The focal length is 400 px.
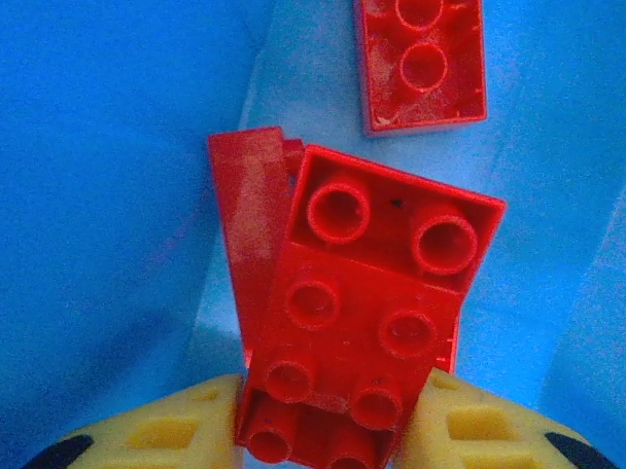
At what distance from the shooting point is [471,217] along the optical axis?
0.213 ft

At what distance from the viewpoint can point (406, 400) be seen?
7.3 cm

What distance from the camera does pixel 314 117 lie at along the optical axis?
131mm

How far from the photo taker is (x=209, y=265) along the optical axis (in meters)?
0.138

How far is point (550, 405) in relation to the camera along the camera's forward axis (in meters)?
0.141

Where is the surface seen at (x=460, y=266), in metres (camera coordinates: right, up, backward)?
(0.022, -0.005, -0.061)

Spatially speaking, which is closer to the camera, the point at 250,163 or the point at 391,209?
the point at 391,209

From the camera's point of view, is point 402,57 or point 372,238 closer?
point 372,238

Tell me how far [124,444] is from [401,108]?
0.106 meters

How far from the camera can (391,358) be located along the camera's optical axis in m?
0.071

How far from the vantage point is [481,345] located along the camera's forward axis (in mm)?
141

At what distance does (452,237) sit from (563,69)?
0.102m

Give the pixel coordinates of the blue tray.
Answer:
[85, 197]

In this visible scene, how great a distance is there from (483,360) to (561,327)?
0.030 m

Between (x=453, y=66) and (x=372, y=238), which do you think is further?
(x=453, y=66)

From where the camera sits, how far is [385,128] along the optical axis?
11.3 cm

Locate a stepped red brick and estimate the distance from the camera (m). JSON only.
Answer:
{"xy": [357, 331], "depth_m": 0.070}

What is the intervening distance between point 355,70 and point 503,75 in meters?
0.048

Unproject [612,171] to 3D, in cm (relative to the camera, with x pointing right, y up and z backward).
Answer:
(9.9, 2.1, -13.2)
